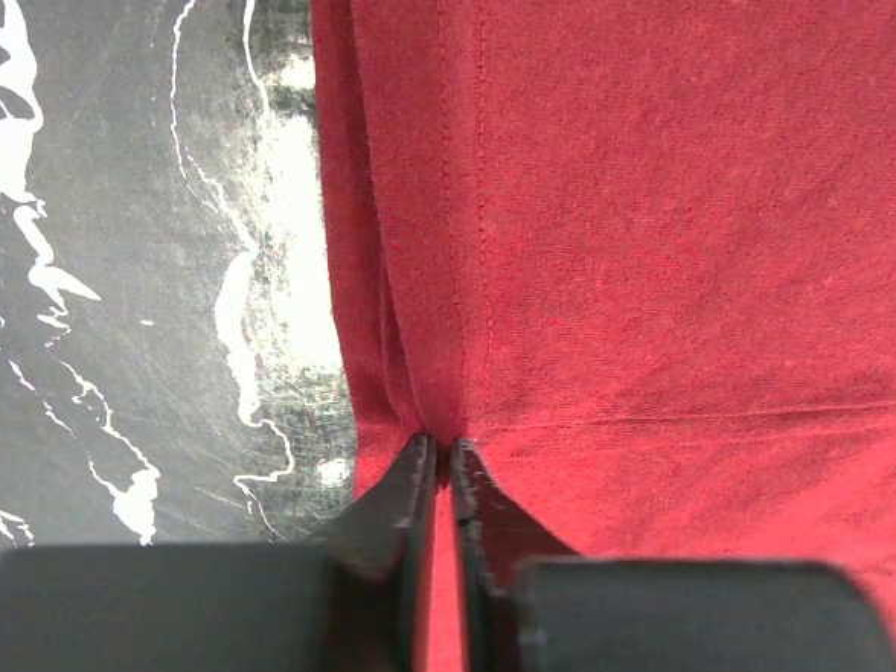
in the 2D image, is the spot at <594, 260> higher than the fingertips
Yes.
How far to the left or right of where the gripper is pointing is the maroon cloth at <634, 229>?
Right: 4.0 centimetres.
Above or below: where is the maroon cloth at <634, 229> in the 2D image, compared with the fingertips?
Above.
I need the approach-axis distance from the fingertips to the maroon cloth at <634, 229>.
2.0 centimetres.
